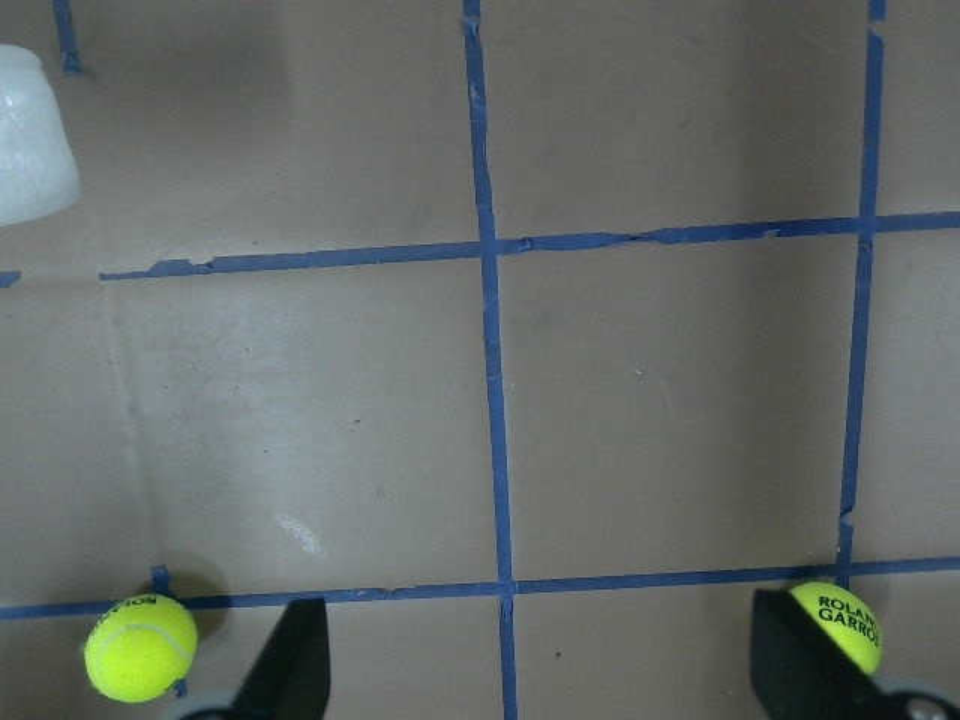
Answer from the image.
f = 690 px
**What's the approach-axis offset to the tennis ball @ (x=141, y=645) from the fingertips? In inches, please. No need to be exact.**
Approx. 11 inches.

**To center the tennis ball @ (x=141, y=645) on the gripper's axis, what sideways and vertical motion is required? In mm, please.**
Go 230 millimetres to the left and 149 millimetres down.

